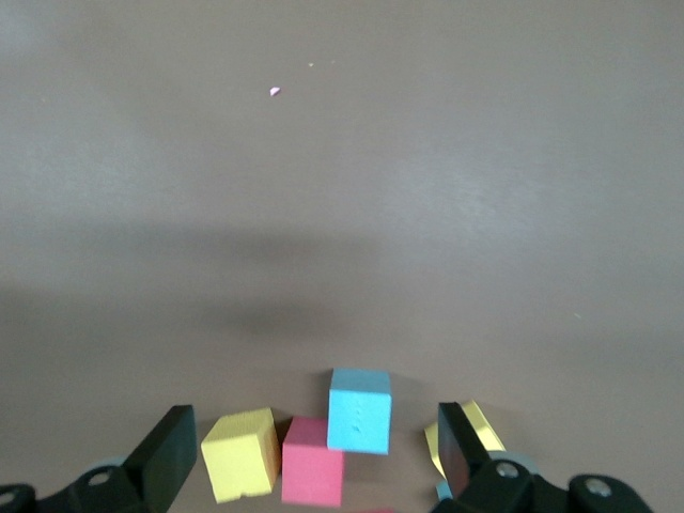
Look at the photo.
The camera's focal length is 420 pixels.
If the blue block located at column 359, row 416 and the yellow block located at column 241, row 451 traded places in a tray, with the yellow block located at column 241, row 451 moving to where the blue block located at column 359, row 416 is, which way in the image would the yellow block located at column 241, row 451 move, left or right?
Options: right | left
right
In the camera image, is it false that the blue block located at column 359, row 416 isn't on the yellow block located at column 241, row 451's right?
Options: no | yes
yes
